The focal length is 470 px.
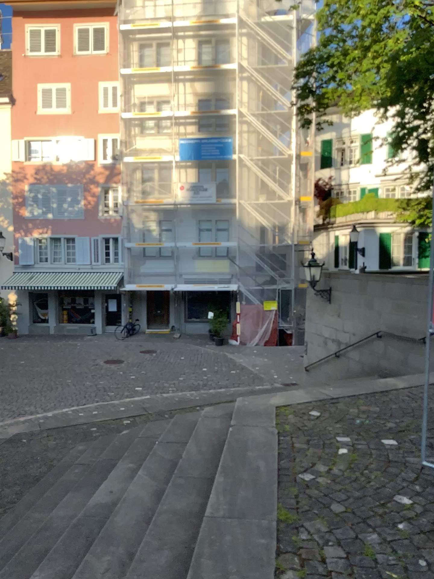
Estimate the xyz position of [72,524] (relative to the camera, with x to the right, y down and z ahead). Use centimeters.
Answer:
(-95, 160, 312)

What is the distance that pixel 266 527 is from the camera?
2.22 metres

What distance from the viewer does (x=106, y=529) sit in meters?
2.76

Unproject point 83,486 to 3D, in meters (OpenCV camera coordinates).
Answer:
(-1.08, 1.66, 3.86)

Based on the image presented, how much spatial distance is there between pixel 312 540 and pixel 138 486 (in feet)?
4.98

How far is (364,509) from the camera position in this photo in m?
2.47

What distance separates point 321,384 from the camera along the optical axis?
4.86m

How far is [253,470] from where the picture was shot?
2.83 meters

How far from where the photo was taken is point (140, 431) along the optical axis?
4.86 meters

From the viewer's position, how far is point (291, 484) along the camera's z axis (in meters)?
2.70

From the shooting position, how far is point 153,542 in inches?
92.8

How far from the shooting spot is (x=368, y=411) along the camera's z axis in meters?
3.95

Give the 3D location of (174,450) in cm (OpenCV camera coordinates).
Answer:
(-33, 133, 376)

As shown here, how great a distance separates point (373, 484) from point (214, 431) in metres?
1.48
